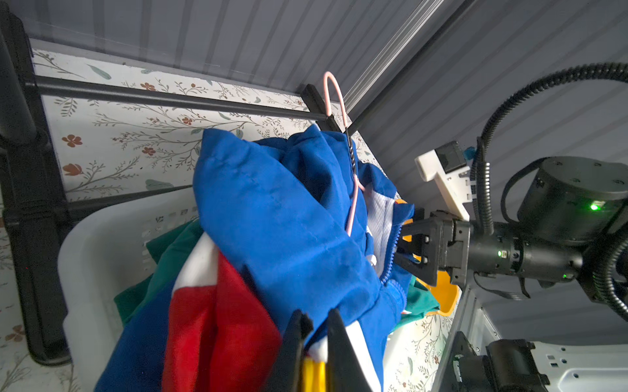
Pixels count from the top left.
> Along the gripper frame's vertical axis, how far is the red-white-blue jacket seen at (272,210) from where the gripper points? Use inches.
Move 0.9in up.
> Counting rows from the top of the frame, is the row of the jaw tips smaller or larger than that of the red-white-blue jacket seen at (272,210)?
The row number is larger for the jaw tips.
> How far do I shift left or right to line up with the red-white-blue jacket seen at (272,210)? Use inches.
1.0in to the left, approximately.
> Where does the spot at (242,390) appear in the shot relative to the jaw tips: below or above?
The spot at (242,390) appears below the jaw tips in the shot.
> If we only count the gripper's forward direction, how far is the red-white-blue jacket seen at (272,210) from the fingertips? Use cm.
Approx. 4.9cm.
